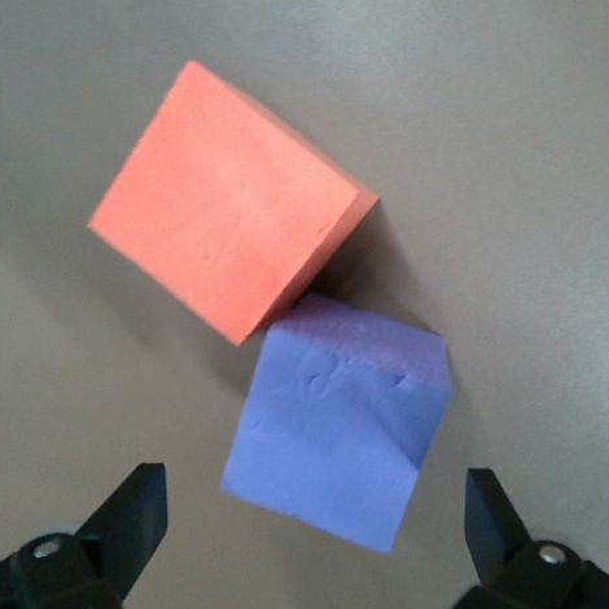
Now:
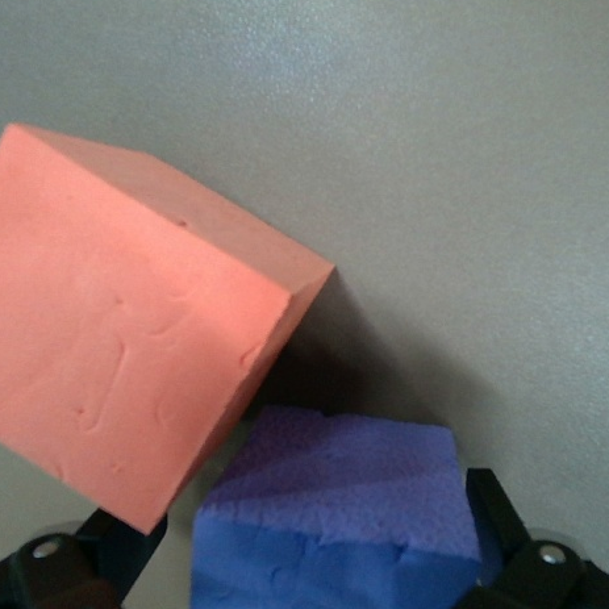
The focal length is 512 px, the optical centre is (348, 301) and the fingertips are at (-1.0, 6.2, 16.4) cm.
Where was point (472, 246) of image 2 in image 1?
[484, 194]
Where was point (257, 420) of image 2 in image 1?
[308, 302]
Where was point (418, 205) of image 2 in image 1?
[447, 159]
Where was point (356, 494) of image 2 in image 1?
[374, 347]
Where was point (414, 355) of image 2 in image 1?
[427, 277]
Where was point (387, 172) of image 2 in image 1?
[427, 131]
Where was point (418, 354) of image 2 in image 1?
[430, 276]
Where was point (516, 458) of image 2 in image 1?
[487, 385]
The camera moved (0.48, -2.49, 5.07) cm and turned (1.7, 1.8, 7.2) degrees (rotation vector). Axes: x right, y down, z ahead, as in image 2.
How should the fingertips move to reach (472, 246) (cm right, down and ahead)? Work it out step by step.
In image 1: (484, 194)
Lens distortion: small
With the camera's turn undone = (484, 194) rotated by (-1.7, -1.8, -7.2) degrees = (453, 196)
Disparity in y = 196 - 246 = -50 px
Pixels from centre = 196 - 301 = -105 px
Depth = (focal length × move down - pixels from centre × move ahead) / disparity = (512 × (-2.49) - (-105) × 5.07) / (-50) = (-1274.88 - (-532.35)) / (-50) = -742.53 / (-50) = 14.9 cm
Right of the camera = (x - centre x) × depth / focal length = (472 - 348) × 14.9 / 512 = 3.6 cm
Down from the camera = (y - centre y) × depth / focal length = (246 - 301) × 14.9 / 512 = -1.6 cm
From the fingertips = (right, down, depth) - fingertips = (3.6, -1.6, 14.9) - (-1.0, 6.2, 16.4) = (4.6, -7.8, -1.5) cm
Is that point where the fingertips would close? no
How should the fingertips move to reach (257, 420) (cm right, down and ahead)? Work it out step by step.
In image 1: (308, 302)
Lens distortion: small
With the camera's turn undone = (308, 302) rotated by (-1.7, -1.8, -7.2) degrees = (293, 323)
Disparity in y = 323 - 420 = -97 px
Pixels from centre = 323 - 301 = 22 px
Depth = (focal length × move down - pixels from centre × move ahead) / disparity = (512 × (-2.49) - 22 × 5.07) / (-97) = (-1274.88 - 111.54) / (-97) = -1386.42 / (-97) = 14.3 cm
Right of the camera = (x - centre x) × depth / focal length = (257 - 348) × 14.3 / 512 = -2.5 cm
Down from the camera = (y - centre y) × depth / focal length = (420 - 301) × 14.3 / 512 = 3.3 cm
From the fingertips = (right, down, depth) - fingertips = (-2.5, 3.3, 14.3) - (-1.0, 6.2, 16.4) = (-1.5, -2.9, -2.1) cm
Is that point where the fingertips would close? no
